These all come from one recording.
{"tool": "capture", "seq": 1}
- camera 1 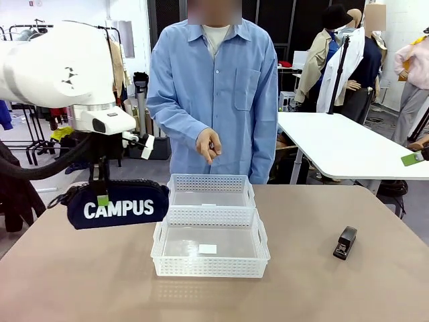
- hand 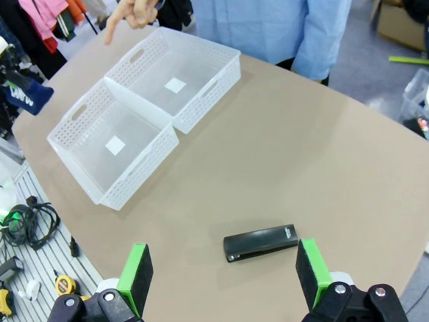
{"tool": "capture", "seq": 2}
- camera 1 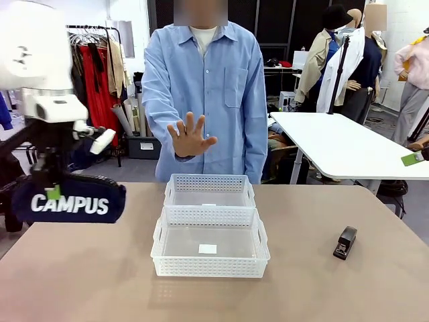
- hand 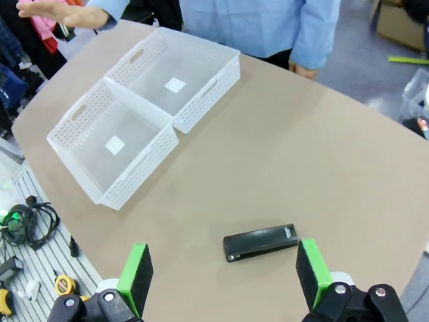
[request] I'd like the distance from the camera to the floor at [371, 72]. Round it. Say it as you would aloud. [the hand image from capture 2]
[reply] sixty-six inches
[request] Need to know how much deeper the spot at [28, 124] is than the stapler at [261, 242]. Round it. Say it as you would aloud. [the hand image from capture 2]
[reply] sixteen inches
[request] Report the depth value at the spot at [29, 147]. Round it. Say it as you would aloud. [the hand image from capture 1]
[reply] twenty-nine inches
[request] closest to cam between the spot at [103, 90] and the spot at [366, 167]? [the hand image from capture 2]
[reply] the spot at [366, 167]
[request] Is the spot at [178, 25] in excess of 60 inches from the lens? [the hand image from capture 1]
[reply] yes
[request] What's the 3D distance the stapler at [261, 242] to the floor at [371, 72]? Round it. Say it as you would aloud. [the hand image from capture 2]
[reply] seventy-two inches
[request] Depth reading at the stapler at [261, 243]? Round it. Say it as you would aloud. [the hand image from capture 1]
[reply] sixteen inches
